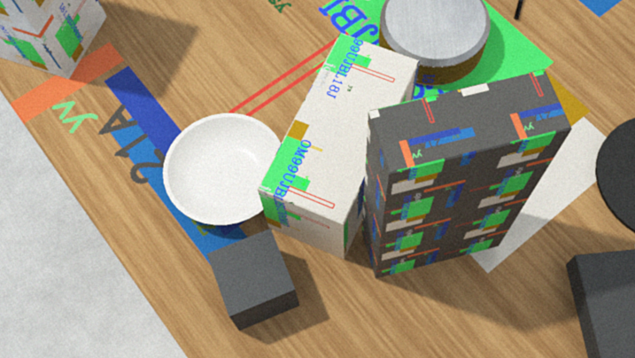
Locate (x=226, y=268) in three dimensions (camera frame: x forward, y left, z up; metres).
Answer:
(0.442, 0.058, -0.057)

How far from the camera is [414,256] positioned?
1.489ft

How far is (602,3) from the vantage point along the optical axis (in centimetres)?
56.7

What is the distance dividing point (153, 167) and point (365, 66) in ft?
0.587

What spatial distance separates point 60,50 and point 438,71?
289 mm

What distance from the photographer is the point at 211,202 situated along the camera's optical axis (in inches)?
19.85

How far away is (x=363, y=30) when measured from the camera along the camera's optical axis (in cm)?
56.5

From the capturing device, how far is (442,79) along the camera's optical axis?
52.9 centimetres

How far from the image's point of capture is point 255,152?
1.699 ft

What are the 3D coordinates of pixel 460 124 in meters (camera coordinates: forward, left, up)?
(0.326, -0.068, 0.026)

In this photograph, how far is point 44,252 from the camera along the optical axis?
1.272 m

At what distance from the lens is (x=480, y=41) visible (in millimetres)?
516
